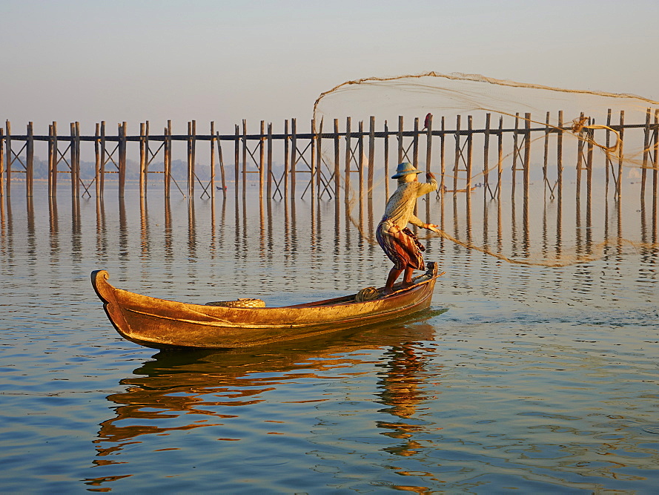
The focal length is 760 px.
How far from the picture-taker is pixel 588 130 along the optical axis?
11.9 meters

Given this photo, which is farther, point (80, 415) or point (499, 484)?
point (80, 415)

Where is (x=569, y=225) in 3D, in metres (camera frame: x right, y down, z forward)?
(8.61, -0.77, 27.36)

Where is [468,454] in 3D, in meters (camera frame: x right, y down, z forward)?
(1.05, 1.57, 5.78)

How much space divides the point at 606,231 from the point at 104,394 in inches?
810

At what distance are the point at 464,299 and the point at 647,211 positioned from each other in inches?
987

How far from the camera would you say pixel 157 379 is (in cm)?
786

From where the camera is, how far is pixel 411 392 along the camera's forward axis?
7.42 meters

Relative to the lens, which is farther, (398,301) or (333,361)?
(398,301)

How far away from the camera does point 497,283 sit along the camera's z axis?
14.6 m

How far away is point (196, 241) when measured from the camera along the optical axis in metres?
22.3

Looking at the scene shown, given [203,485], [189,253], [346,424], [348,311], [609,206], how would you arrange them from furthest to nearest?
[609,206], [189,253], [348,311], [346,424], [203,485]

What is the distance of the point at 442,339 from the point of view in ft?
32.5

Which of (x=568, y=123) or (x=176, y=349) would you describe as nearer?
(x=176, y=349)

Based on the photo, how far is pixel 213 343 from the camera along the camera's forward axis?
28.6 feet

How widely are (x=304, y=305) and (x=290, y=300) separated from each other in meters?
2.92

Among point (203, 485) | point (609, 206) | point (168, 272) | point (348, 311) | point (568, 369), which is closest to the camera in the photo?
point (203, 485)

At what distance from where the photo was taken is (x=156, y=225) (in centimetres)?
2859

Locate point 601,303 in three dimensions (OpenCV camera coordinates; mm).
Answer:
(4382, 908, 12300)

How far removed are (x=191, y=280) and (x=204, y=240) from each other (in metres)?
8.11

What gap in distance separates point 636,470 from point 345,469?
209cm

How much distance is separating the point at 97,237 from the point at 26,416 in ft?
56.9

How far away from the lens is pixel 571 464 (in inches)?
220
